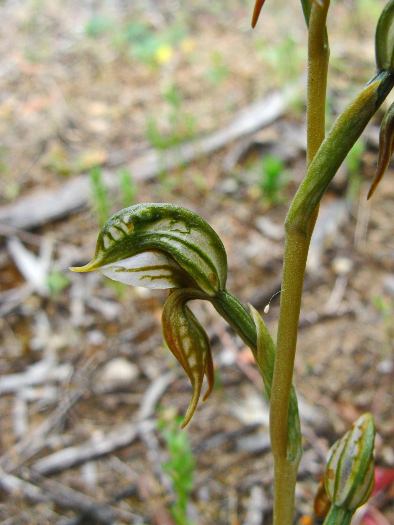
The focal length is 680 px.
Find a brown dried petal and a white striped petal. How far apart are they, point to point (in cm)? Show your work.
Brown dried petal: pixel (188, 343), depth: about 8.7 cm
White striped petal: pixel (146, 271), depth: about 8.5 cm
Offset in the image plane: about 1.1 cm
Depth offset = 8.7 - 8.5 = 0.2 cm
Total distance = sqrt(offset in the image plane^2 + depth offset^2) = sqrt(1.1^2 + 0.2^2) = 1.1 cm
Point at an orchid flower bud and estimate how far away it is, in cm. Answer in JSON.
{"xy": [160, 250], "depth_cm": 8.4}
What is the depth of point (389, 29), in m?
0.076
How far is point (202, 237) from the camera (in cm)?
8.4
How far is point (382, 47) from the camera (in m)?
0.077
